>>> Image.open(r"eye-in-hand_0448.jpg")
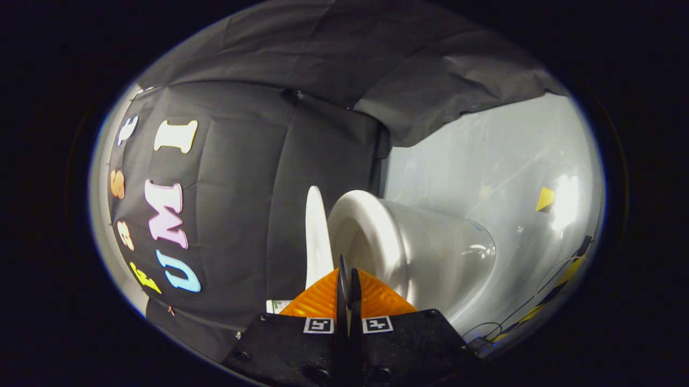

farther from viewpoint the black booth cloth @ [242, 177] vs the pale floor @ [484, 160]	The black booth cloth.
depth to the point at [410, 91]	50.7cm.
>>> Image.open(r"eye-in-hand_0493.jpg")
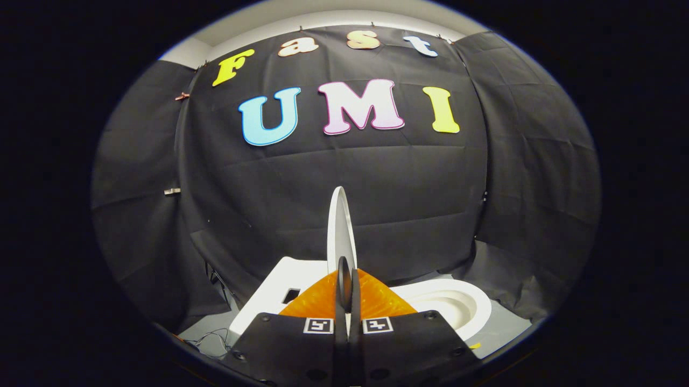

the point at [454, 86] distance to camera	68.2cm.
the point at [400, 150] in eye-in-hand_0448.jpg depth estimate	80.5cm.
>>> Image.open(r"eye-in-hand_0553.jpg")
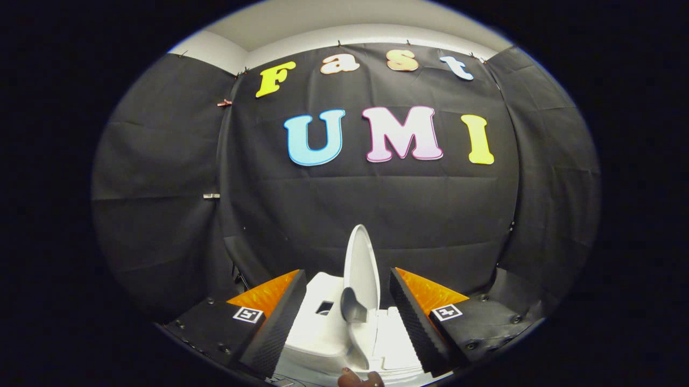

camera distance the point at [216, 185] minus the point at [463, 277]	14.3cm.
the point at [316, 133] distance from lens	81.5cm.
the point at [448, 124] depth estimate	71.8cm.
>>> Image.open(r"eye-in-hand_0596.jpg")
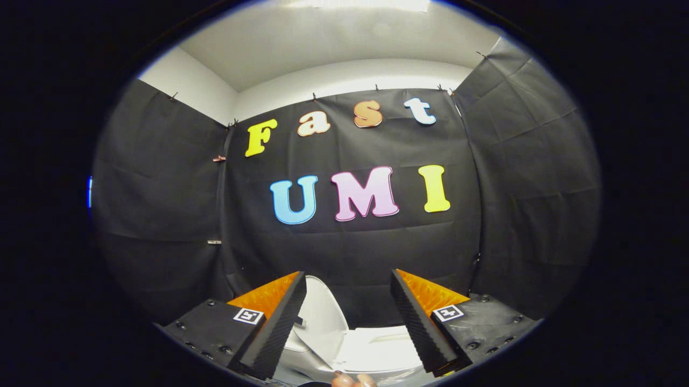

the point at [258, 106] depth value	150.8cm.
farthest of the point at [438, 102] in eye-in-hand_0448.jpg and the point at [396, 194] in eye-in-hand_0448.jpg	The point at [396, 194] in eye-in-hand_0448.jpg.
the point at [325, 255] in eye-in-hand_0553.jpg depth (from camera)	85.4cm.
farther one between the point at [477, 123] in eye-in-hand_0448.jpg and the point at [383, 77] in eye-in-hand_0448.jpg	The point at [383, 77] in eye-in-hand_0448.jpg.
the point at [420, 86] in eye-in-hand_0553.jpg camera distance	73.2cm.
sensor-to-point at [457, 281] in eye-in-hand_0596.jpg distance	84.1cm.
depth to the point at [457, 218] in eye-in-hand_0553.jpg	73.3cm.
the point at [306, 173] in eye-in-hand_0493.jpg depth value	73.2cm.
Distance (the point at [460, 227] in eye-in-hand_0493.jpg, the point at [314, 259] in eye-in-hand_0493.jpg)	80.4cm.
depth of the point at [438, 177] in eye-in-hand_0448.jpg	57.1cm.
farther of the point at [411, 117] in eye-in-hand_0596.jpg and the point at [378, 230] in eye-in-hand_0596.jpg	The point at [411, 117] in eye-in-hand_0596.jpg.
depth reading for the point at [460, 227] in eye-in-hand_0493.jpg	83.0cm.
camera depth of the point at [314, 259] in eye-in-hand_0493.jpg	81.1cm.
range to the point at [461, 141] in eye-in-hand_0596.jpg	102.8cm.
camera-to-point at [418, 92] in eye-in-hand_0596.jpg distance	119.3cm.
